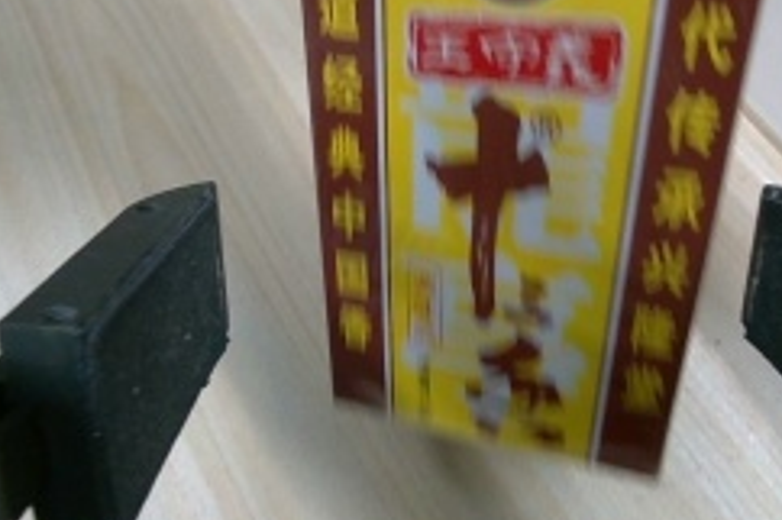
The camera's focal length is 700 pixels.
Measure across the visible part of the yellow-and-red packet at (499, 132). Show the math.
True size ≈ 5.8 cm
Edges: (315, 132), (728, 132)
Size in the image = 728 − 315 = 413 px
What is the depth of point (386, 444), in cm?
16.1
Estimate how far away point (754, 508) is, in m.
0.16
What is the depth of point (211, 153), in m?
0.19
